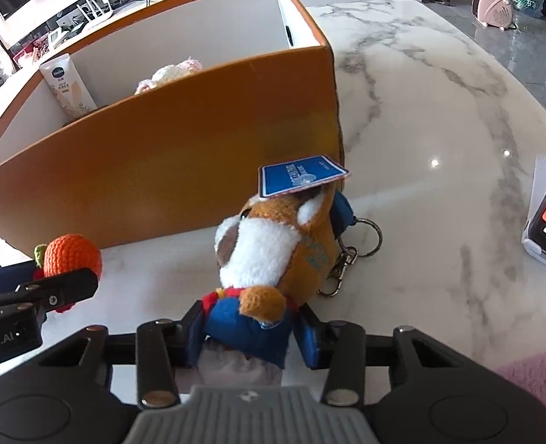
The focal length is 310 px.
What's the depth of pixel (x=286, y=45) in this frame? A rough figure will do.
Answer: 31 cm
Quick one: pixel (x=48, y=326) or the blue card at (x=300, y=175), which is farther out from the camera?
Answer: pixel (x=48, y=326)
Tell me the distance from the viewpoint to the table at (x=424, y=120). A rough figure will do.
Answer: 24 cm
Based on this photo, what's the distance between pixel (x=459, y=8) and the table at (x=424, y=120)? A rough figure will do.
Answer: 180 cm
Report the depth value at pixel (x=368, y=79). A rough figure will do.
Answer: 29 cm
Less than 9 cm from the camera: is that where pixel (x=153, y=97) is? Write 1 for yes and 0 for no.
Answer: 0
